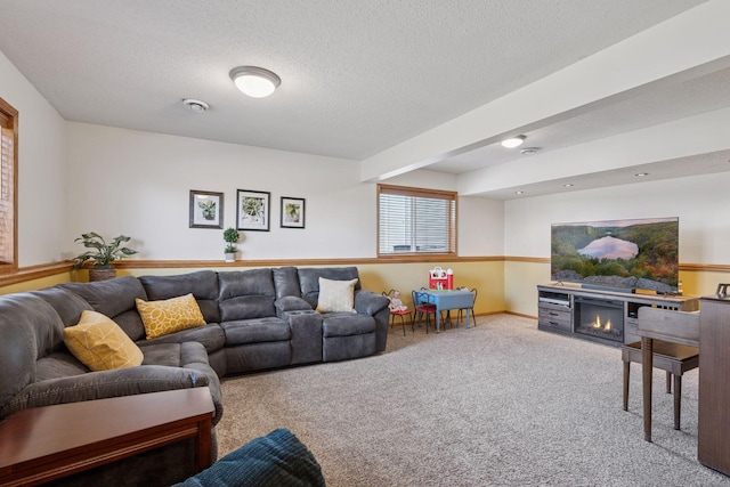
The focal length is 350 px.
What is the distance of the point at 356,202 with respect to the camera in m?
5.18

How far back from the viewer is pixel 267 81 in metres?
2.55

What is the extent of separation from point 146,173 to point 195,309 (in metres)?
1.75

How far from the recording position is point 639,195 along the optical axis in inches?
183

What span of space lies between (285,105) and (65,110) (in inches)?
84.0

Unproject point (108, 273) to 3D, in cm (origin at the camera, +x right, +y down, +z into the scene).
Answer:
(-255, 29, 344)

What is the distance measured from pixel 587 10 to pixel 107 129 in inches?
173

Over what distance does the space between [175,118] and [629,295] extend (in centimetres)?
554

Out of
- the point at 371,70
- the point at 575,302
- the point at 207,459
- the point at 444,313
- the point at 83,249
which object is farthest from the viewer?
the point at 444,313

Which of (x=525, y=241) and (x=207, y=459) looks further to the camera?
(x=525, y=241)

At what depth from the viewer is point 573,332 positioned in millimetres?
4801

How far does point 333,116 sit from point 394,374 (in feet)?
8.48

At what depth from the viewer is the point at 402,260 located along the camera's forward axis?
5.50 m

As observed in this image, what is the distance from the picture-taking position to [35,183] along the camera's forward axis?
286 cm

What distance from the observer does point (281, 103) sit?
3078 mm

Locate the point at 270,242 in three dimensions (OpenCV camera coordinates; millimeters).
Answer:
(-1240, -15, 4555)

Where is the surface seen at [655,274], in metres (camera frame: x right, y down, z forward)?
(3.47, 0.37, 4.13)

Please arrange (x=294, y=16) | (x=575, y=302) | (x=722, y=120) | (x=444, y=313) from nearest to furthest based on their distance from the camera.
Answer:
(x=294, y=16) < (x=722, y=120) < (x=575, y=302) < (x=444, y=313)

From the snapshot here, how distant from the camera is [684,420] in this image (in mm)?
2480

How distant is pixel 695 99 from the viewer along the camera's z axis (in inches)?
112

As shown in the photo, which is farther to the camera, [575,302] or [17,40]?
[575,302]

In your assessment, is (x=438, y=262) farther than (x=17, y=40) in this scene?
Yes

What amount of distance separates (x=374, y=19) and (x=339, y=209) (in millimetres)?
3236
